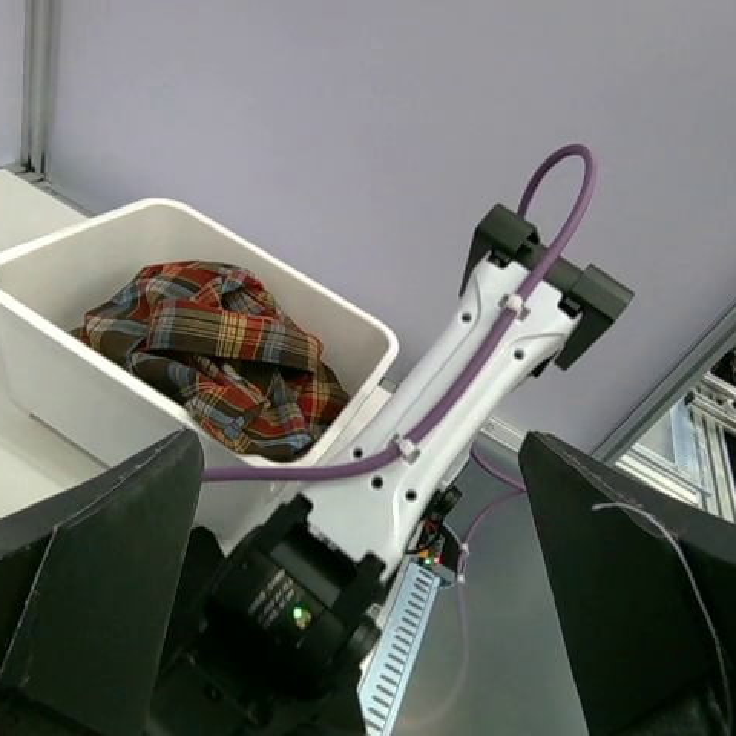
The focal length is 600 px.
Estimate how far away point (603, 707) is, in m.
0.104
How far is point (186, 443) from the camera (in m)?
0.137
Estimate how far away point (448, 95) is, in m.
0.714
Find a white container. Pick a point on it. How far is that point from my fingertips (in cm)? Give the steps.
Where the fingertips would meet: pixel (365, 451), depth ≈ 14.9 cm
White container: pixel (45, 282), depth ≈ 58.8 cm
Ahead = object depth - fingertip depth = 58.8 - 14.9 = 43.9 cm
Right of the fingertips ≈ -32.3 cm
Down from the fingertips ≈ -10.9 cm
Straight-line distance = √(ahead² + right² + down²) = √(43.9² + (-32.3)² + (-10.9)²) = 55.6 cm
